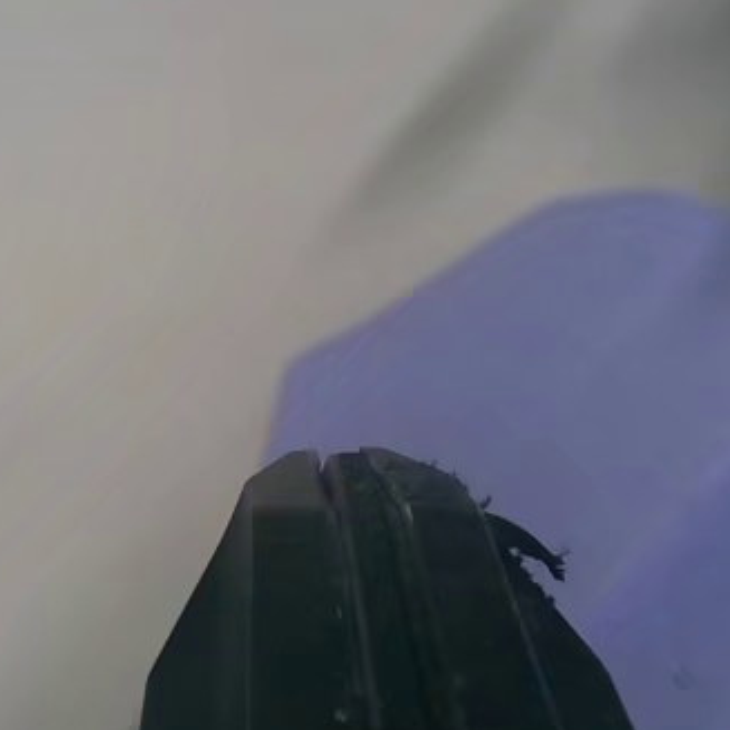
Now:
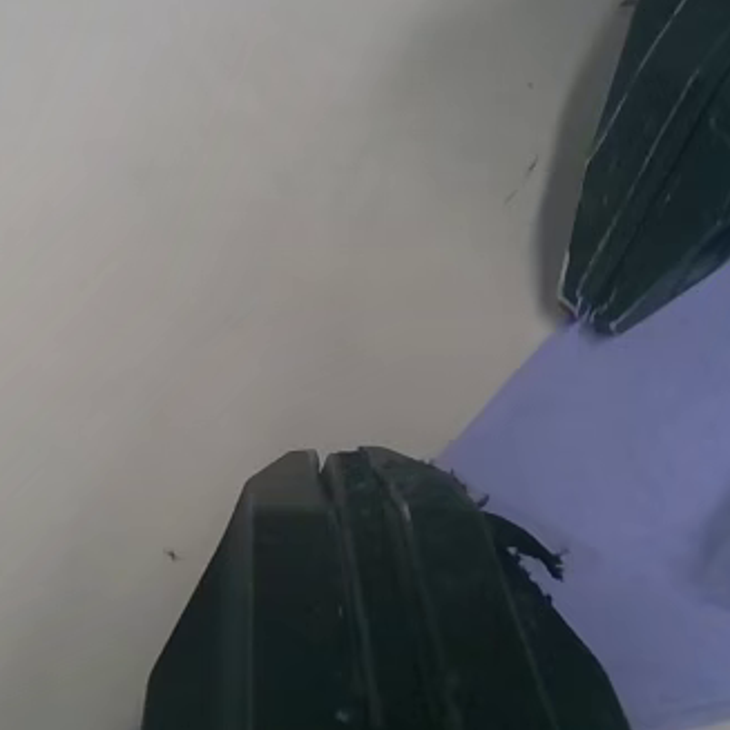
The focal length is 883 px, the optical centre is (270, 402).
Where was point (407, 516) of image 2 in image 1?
on the gripper
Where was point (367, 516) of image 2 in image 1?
on the gripper
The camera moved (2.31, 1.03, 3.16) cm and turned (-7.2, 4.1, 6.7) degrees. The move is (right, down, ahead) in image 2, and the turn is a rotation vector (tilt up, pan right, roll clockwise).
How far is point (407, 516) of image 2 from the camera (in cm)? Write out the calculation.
In image 1: it moves with the camera, so can't triangulate
Estimated depth ≈ 7.1 cm
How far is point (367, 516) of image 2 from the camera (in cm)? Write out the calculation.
In image 1: it moves with the camera, so can't triangulate
Estimated depth ≈ 7.1 cm
